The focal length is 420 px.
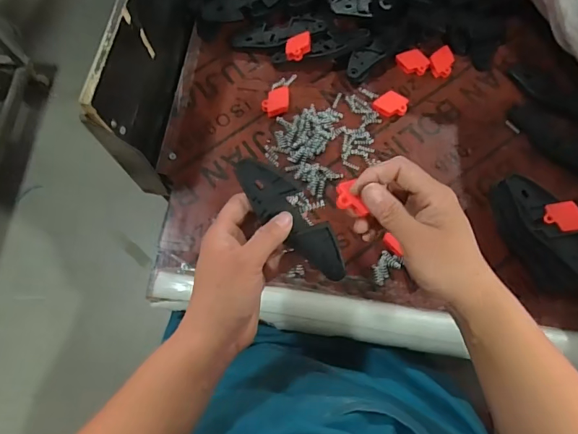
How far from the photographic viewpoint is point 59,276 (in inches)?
47.65

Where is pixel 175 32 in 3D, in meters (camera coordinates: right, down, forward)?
(-0.149, -0.243, 0.557)

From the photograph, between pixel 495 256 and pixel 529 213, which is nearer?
pixel 529 213

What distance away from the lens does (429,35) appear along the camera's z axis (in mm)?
567

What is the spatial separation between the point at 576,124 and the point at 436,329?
1.072ft

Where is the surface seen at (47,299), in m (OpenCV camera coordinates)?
(-0.685, 0.233, 1.198)

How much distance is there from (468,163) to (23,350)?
4.040ft

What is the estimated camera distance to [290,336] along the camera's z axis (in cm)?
48.6

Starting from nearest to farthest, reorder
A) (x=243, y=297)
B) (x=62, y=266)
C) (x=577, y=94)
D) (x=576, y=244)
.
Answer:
1. (x=243, y=297)
2. (x=576, y=244)
3. (x=577, y=94)
4. (x=62, y=266)

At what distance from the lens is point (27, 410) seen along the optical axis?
3.740 feet

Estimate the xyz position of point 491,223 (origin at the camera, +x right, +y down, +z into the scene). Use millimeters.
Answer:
(238, 7, 497)

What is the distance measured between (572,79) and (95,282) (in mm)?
1204

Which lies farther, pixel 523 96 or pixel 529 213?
pixel 523 96

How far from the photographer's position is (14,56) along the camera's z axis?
1262mm

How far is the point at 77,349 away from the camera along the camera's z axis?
1.178 m

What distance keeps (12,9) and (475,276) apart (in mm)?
1754

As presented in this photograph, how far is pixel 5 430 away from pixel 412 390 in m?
1.178

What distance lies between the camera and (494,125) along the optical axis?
1.780ft

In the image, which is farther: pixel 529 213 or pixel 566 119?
pixel 566 119

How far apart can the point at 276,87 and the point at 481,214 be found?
0.989ft

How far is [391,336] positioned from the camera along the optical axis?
0.461 m

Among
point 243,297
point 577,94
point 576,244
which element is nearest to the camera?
point 243,297

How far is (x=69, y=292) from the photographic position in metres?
1.204
